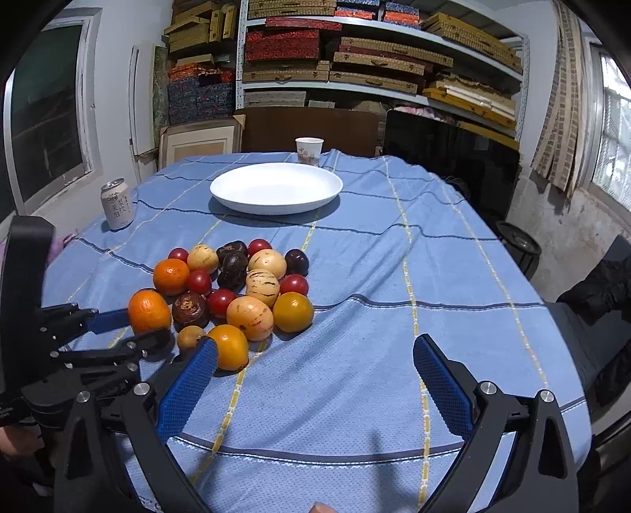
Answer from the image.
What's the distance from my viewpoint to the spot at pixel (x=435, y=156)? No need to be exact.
47 inches
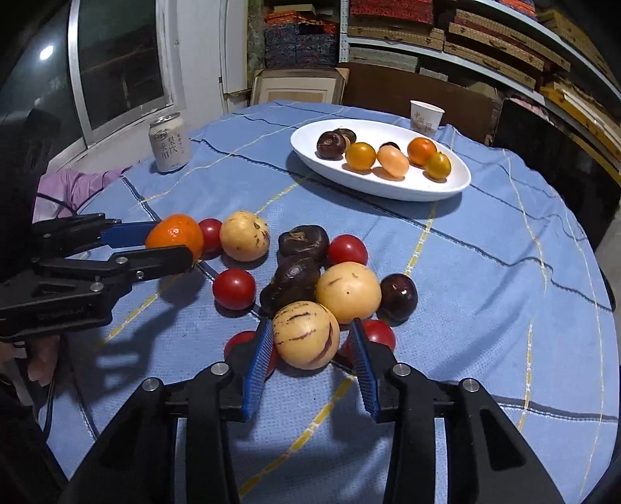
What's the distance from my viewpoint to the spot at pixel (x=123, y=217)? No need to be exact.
9 inches
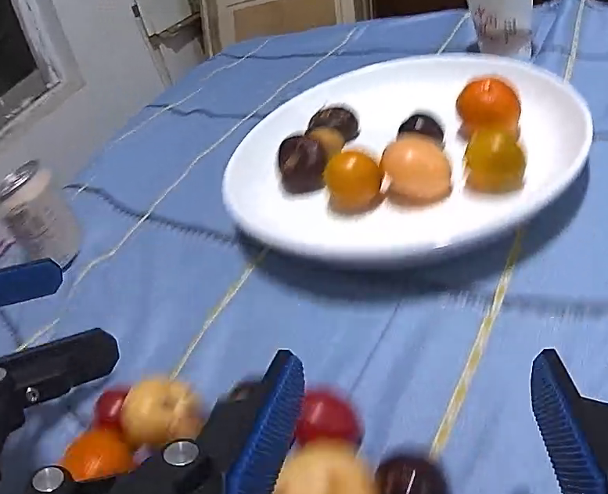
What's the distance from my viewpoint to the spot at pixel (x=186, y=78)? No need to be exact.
27 inches
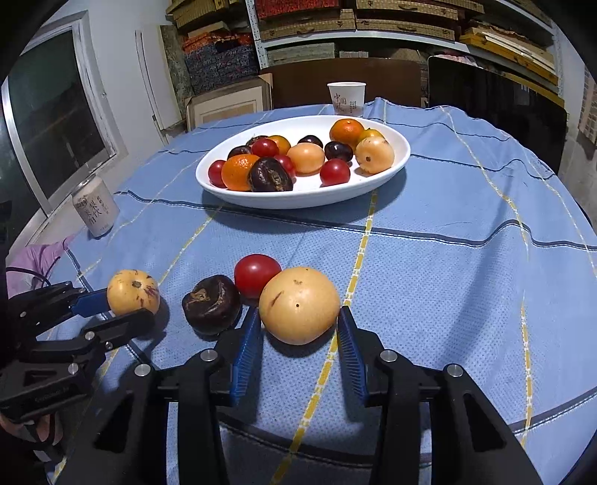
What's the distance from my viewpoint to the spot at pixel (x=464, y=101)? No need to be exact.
28 inches
